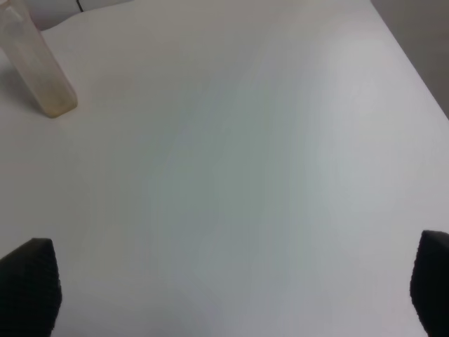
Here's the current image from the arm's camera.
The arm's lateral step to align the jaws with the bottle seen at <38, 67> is 201 millimetres left.
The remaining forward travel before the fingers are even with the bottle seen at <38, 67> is 400 millimetres.
